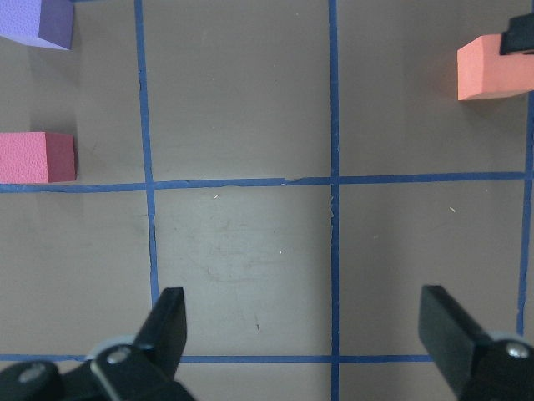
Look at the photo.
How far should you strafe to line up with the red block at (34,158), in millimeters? left by 295 mm
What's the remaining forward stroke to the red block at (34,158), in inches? 11.7 in
